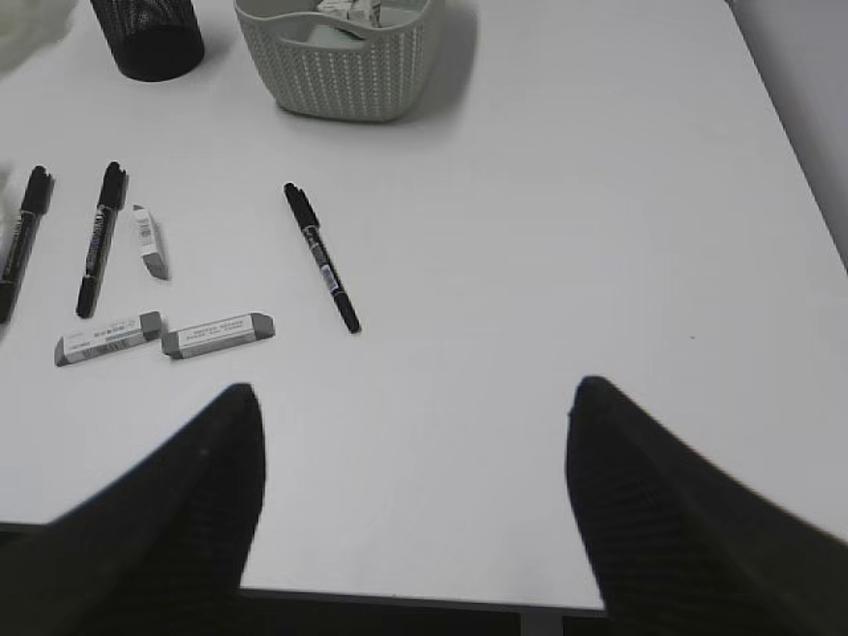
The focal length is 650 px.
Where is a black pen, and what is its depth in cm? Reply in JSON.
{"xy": [305, 215], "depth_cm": 45.6}
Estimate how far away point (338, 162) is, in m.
0.503
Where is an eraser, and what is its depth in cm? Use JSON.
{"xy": [213, 337], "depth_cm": 39.3}
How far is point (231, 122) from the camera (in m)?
0.532
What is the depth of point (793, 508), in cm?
34.0
